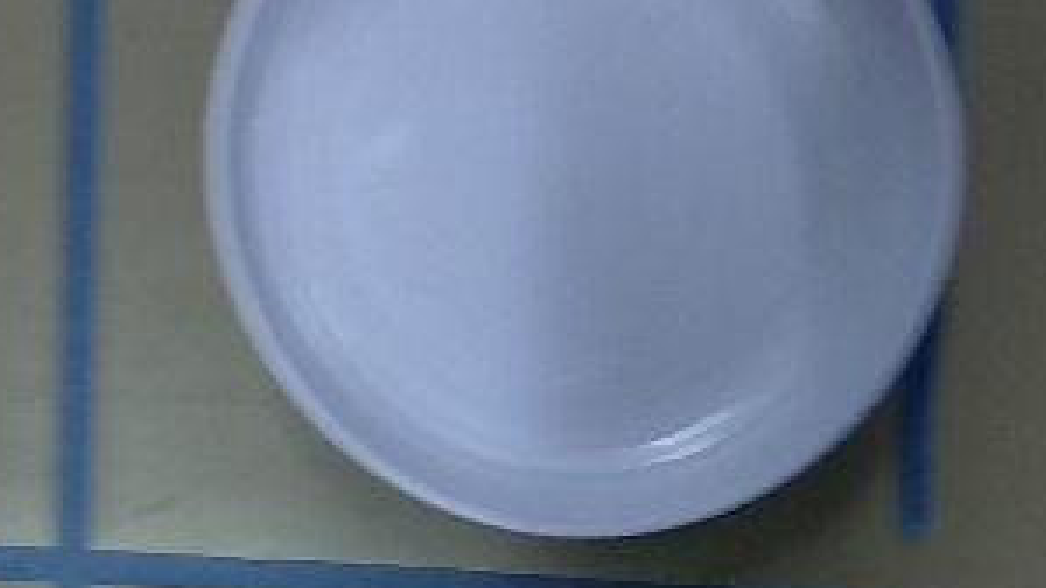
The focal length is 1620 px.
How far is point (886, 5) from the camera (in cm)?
43.6
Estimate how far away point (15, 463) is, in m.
0.465
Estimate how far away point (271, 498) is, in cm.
46.7
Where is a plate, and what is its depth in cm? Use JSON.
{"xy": [582, 117], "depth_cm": 45.3}
